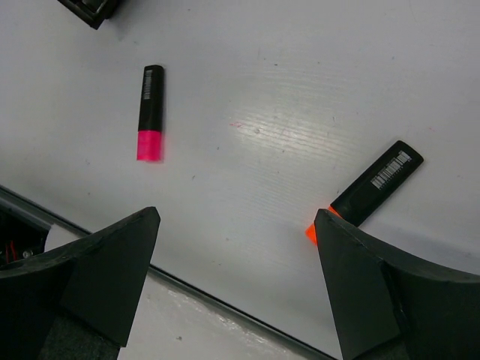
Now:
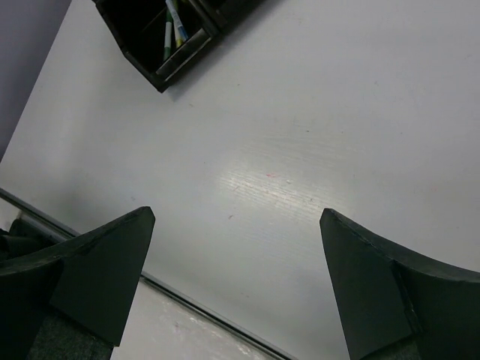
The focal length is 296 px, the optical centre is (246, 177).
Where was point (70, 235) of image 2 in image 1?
[30, 204]
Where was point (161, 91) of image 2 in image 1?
[96, 28]
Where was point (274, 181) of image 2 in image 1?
[239, 132]
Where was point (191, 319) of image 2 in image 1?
[164, 290]
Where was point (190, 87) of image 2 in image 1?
[133, 19]
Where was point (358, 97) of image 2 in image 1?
[337, 12]
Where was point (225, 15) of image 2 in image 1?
out of view
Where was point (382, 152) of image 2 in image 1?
[368, 85]
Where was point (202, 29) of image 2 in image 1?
out of view
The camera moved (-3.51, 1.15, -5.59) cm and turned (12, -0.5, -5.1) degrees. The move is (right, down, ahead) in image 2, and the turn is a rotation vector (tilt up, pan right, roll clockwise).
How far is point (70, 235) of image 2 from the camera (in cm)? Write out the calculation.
Same point in image 1: (30, 204)
Lens distortion: small
Corrected for the turn = (30, 204) rotated by (-12, 0.5, 5.1) degrees = (22, 248)
Disparity in x = 22 - 70 = -48 px
Pixels from centre = 22 - 246 = -224 px
Depth = (focal length × move right - pixels from centre × move ahead) / disparity = (296 × (-3.51) - (-224) × (-5.59)) / (-48) = (-1038.96 - 1252.16) / (-48) = -2291.12 / (-48) = 47.7 cm
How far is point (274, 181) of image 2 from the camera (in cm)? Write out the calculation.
Same point in image 1: (239, 132)
Lens distortion: small
Corrected for the turn = (239, 132) rotated by (-12, 0.5, 5.1) degrees = (243, 194)
Disparity in x = 243 - 274 = -31 px
Pixels from centre = 243 - 246 = -3 px
Depth = (focal length × move right - pixels from centre × move ahead) / disparity = (296 × (-3.51) - (-3) × (-5.59)) / (-31) = (-1038.96 - 16.77) / (-31) = -1055.73 / (-31) = 34.1 cm
